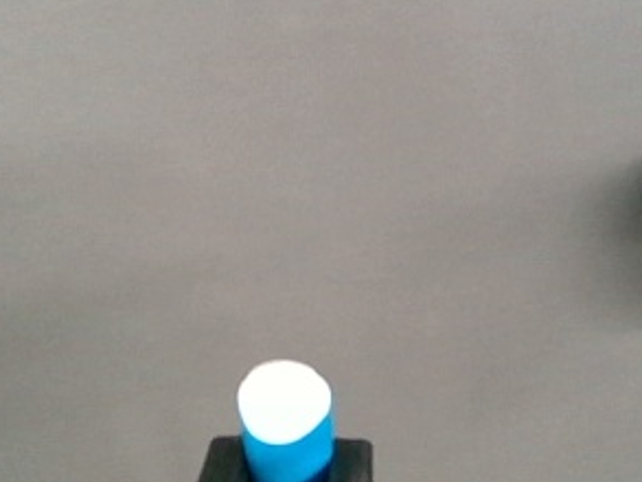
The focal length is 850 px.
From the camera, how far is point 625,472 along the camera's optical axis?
0.46 m

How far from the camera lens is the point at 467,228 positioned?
1.309 feet

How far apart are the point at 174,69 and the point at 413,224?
0.423 ft

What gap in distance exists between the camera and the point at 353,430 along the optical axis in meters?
0.43

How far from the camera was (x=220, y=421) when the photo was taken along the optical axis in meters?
0.41

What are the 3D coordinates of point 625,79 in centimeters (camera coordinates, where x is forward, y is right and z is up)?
(38.6, 14.0, 7.4)

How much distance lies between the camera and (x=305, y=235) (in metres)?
0.39

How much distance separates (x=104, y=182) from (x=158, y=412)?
0.12 m

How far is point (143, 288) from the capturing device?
0.38 meters

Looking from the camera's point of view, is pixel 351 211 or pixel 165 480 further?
pixel 165 480

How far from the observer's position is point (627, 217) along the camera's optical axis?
0.41 metres

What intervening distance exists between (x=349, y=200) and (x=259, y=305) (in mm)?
64

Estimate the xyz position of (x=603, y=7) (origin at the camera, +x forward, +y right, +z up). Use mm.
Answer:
(372, 126, 104)

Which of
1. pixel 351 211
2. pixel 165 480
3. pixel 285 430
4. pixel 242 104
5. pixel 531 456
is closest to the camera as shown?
pixel 285 430

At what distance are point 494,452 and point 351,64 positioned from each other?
0.22 meters

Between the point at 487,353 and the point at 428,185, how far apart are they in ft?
0.31

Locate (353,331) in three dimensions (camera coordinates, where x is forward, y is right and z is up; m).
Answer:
(0.408, 0.016, -0.043)

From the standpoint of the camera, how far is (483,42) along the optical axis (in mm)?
369

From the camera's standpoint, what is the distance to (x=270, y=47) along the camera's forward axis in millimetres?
355

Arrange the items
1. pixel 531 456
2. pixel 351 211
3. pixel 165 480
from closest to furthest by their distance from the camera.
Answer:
1. pixel 351 211
2. pixel 165 480
3. pixel 531 456

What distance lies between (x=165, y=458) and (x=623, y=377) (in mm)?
237

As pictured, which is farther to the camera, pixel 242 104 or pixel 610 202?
pixel 610 202
